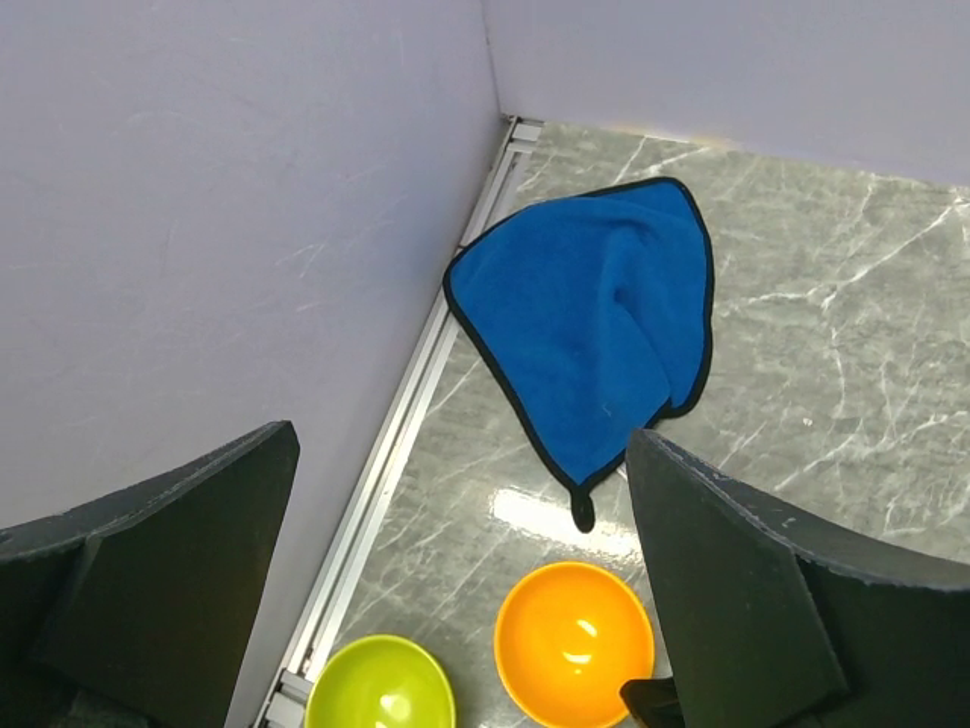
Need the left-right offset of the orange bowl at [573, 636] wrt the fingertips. right: 75 mm
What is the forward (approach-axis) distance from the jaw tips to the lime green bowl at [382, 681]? ~21 mm
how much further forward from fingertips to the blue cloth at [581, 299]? ~334 mm
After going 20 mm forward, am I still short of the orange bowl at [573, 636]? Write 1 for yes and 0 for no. 1
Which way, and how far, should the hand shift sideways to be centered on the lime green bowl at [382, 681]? left: 72 mm
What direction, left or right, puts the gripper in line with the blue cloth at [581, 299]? right
